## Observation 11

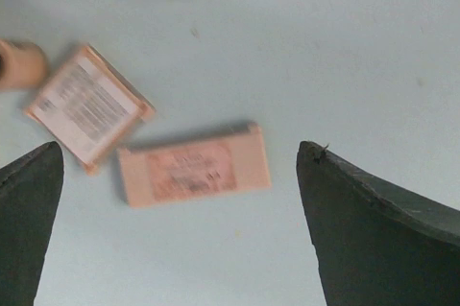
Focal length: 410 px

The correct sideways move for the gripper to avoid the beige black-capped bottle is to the right.
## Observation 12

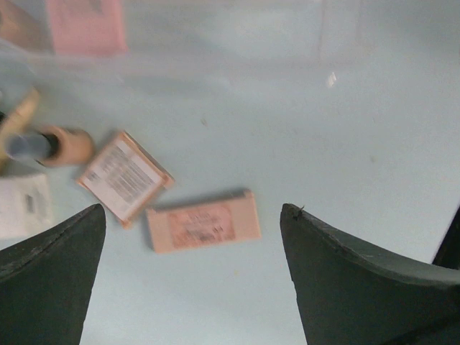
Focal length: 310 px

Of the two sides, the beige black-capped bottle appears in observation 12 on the left.
